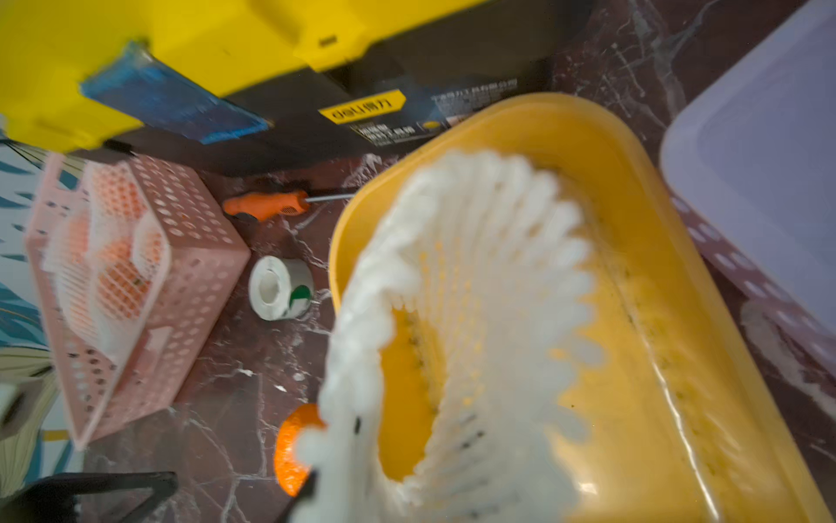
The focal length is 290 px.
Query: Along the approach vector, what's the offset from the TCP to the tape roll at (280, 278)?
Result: I'd say 15.9cm.
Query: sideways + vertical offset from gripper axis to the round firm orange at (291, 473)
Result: Shift 8.9cm to the left and 14.1cm down.
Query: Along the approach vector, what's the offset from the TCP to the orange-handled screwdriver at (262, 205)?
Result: I'd say 20.5cm.
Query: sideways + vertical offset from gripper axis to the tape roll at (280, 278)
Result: The gripper should go 11.6cm to the left and 4.2cm down.
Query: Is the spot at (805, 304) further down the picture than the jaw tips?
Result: No.
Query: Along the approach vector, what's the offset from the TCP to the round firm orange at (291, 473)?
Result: I'd say 6.4cm.
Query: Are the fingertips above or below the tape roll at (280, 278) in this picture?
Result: In the picture, the fingertips are below the tape roll at (280, 278).
